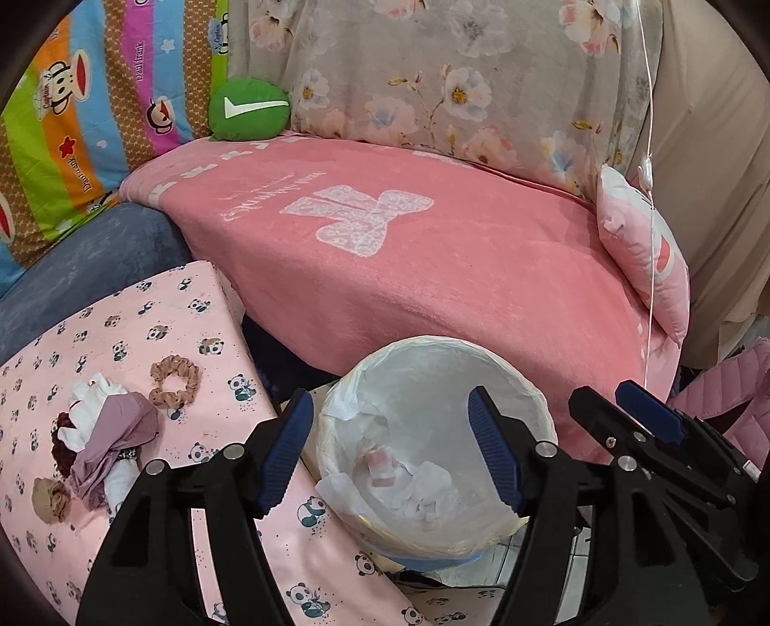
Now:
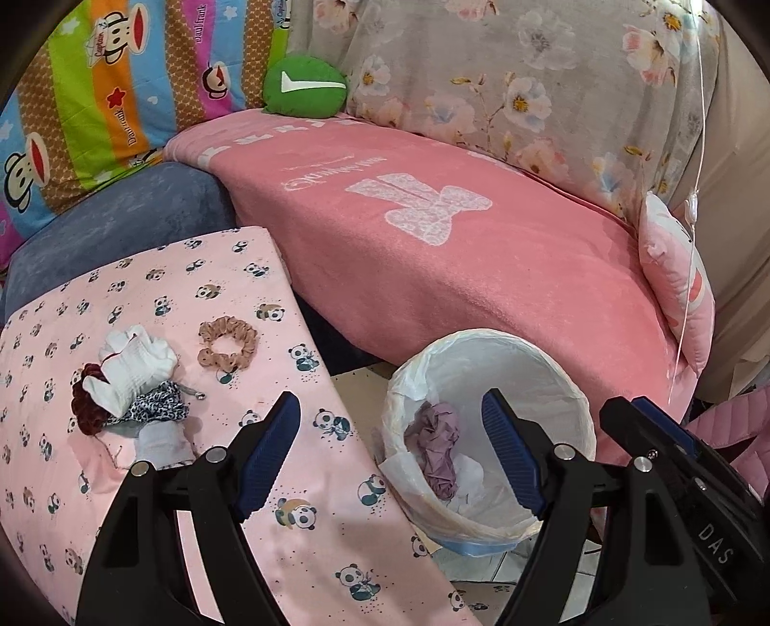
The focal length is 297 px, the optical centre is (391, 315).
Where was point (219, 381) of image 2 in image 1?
[170, 417]
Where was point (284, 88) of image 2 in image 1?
[228, 113]
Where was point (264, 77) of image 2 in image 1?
[208, 105]
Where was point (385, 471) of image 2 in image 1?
[321, 492]
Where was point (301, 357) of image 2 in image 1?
[239, 387]
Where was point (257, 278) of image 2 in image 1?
[200, 314]
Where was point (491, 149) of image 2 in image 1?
[436, 146]
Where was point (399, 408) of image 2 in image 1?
[329, 429]
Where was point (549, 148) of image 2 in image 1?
[495, 136]
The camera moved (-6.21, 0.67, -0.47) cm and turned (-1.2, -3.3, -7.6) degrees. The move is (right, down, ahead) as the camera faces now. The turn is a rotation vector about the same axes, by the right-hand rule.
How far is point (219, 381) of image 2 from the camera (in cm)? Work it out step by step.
Match in image 1: (170, 417)
Lens distortion: too large to triangulate
Estimated depth: about 26.1 cm
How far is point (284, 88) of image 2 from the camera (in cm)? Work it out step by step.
Match in image 1: (228, 113)
Lens distortion: too large to triangulate
Estimated depth: about 84.7 cm
